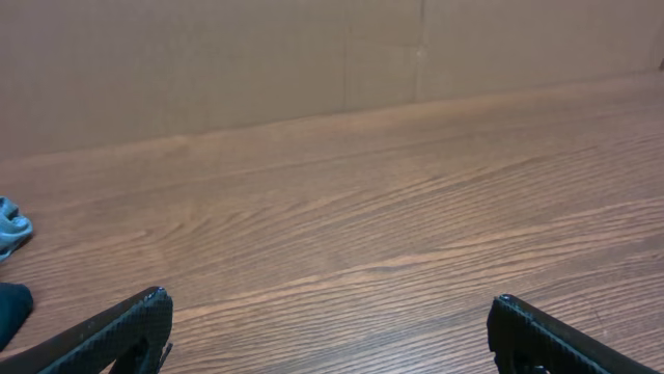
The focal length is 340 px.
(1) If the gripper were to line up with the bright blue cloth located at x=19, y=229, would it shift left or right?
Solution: left
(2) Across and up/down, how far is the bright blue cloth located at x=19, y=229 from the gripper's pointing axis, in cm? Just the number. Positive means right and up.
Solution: (-33.2, -12.3)
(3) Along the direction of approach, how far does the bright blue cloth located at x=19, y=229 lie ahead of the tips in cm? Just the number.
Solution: 22.6
